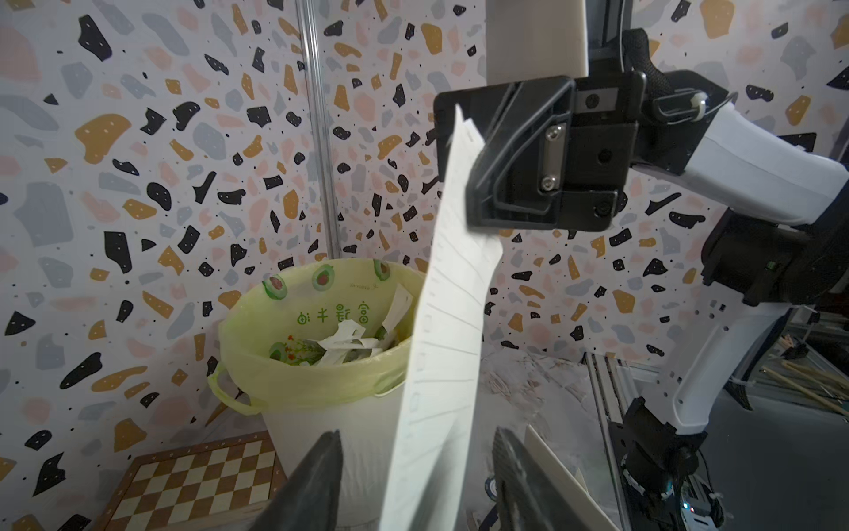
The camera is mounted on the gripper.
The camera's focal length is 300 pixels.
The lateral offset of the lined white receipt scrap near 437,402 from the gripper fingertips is 0.6 cm right.
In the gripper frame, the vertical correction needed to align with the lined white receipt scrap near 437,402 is 0.9 cm up.
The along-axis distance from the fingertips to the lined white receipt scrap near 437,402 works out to 0.8 cm.
